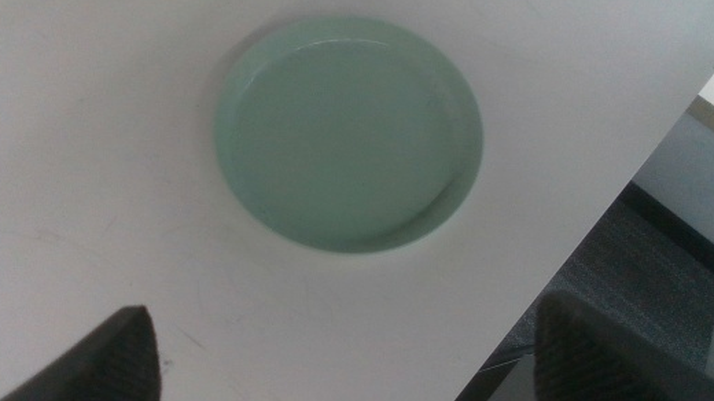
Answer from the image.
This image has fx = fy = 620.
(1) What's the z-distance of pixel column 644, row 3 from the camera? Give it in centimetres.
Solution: 52.5 centimetres
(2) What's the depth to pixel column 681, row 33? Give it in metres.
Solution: 0.513 metres
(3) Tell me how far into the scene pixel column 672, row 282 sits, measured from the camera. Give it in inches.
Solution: 48.9 inches
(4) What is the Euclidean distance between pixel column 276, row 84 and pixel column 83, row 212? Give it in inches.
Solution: 6.4 inches
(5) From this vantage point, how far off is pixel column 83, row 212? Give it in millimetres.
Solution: 409 millimetres
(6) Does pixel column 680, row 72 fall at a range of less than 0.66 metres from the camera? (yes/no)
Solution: yes
